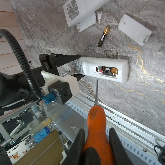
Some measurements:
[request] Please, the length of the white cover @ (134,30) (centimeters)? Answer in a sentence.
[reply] At full length, the white cover @ (134,30) measures close to 6.1 centimeters.
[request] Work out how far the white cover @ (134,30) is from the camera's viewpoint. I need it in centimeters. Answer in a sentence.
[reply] The distance between the lens and the white cover @ (134,30) is 16.2 centimeters.
